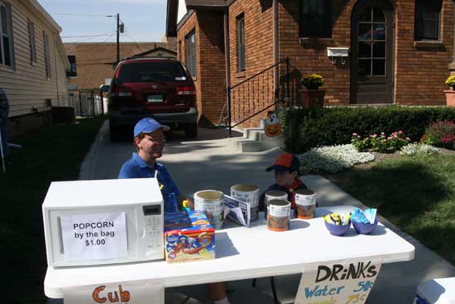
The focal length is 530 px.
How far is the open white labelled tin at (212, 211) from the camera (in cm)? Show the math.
Opposite edges: (215, 190), (215, 229)
Physical span ≈ 23.9 cm
Span in pixels = 229 - 190 = 39 px
Distance from the camera = focal length × physical span / span in pixels = 530 × 23.9 / 39 = 324.8 cm
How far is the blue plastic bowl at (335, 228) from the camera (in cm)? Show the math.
Opposite edges: (324, 224), (350, 224)
Physical span ≈ 15.9 cm
Span in pixels = 350 - 324 = 26 px
Distance from the camera = focal length × physical span / span in pixels = 530 × 15.9 / 26 = 324.1 cm
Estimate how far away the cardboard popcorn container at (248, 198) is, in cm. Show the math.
Opposite edges: (251, 184), (251, 221)
Physical span ≈ 23.6 cm
Span in pixels = 221 - 184 = 37 px
Distance from the camera = focal length × physical span / span in pixels = 530 × 23.6 / 37 = 338.1 cm
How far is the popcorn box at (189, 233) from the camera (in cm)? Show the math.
Opposite edges: (188, 210), (188, 261)
Physical span ≈ 26.5 cm
Span in pixels = 261 - 210 = 51 px
Distance from the camera = focal length × physical span / span in pixels = 530 × 26.5 / 51 = 275.4 cm
